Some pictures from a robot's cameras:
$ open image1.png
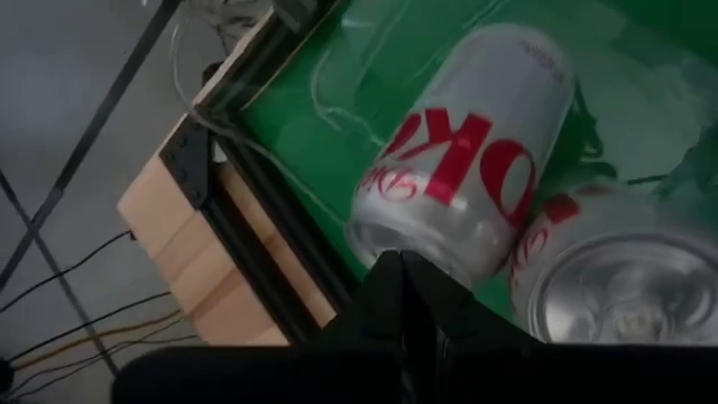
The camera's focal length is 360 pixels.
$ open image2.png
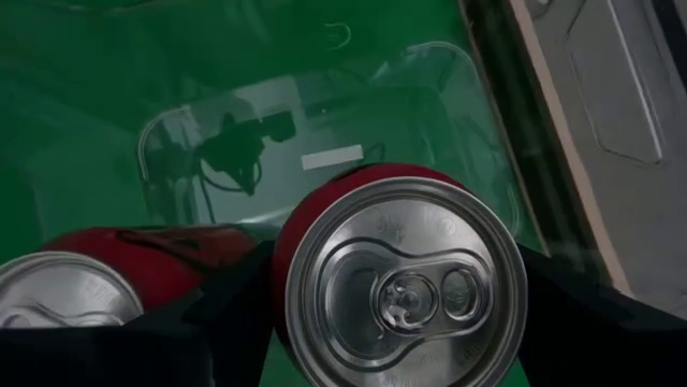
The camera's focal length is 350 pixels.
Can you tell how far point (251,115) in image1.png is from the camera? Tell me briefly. About 29.4 cm.
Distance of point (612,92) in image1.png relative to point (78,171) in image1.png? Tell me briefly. Straight line: 232.5 cm.
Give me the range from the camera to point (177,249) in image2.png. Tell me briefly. Roughly 11.8 cm.
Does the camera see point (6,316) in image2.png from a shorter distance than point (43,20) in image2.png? yes
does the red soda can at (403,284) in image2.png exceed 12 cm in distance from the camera no
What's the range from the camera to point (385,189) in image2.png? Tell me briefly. Looks like 7.7 cm.
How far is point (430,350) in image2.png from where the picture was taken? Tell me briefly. Roughly 7.3 cm from the viewpoint.
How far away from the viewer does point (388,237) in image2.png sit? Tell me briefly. It's about 7.6 cm away.
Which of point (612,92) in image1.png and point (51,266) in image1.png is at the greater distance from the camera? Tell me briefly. Point (51,266) in image1.png is further away.
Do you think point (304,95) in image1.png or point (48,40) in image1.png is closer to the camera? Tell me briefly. It looks like point (304,95) in image1.png is nearer.
